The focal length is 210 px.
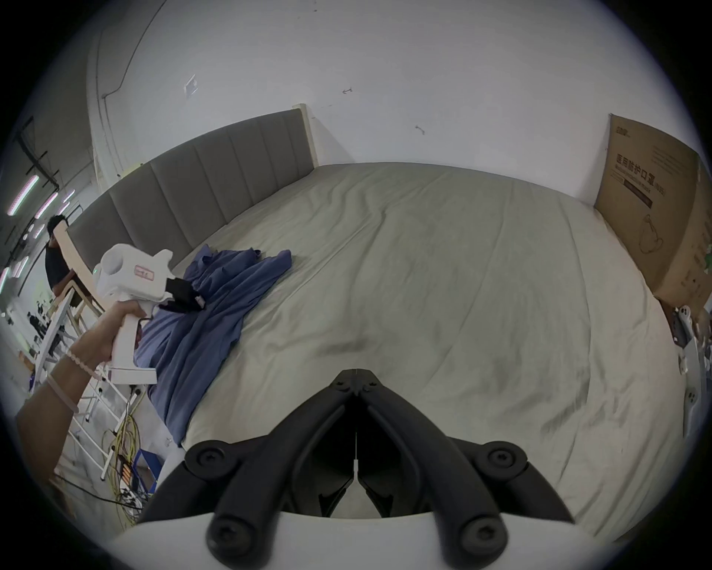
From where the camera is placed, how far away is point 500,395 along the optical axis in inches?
7.24

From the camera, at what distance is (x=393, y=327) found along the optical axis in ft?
0.902

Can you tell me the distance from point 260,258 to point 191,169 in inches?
17.89

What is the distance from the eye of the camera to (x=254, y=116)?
955 millimetres

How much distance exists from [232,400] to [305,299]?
0.621 feet

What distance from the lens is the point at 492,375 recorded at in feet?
0.666

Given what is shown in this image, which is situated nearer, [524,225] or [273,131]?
[524,225]

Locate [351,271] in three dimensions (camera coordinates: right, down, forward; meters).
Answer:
(-0.008, -0.025, 0.367)

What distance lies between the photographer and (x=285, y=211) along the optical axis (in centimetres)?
61.9

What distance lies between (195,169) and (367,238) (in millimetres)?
627

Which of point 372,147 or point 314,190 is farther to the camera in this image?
point 372,147

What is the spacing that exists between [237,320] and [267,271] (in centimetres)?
10.8

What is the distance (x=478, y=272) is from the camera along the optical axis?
0.322m

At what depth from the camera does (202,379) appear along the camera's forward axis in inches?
9.30

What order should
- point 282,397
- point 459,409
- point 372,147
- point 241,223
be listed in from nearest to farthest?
1. point 459,409
2. point 282,397
3. point 241,223
4. point 372,147

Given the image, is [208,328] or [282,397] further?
[208,328]

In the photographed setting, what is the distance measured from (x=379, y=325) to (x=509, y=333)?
0.185m

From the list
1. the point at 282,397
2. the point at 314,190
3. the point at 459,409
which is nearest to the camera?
the point at 459,409

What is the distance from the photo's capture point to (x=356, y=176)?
778 millimetres

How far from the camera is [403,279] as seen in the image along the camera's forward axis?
334 mm

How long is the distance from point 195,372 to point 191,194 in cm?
59.3

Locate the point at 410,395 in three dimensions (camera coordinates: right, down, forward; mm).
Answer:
(61, 121, 209)

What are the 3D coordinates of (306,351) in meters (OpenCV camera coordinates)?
(-0.066, 0.088, 0.267)
